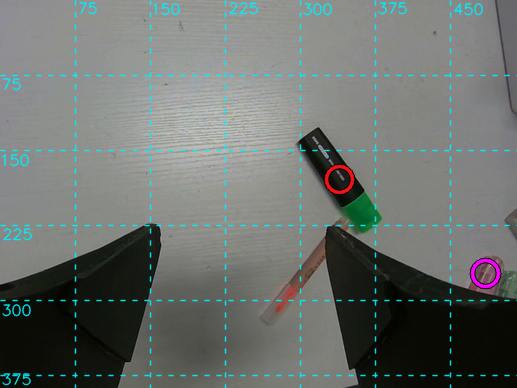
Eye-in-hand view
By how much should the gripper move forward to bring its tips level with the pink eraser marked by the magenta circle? 6.5cm
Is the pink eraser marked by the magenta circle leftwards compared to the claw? no
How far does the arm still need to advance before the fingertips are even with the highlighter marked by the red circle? 11.2cm
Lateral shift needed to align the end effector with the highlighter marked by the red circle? right by 8.3cm
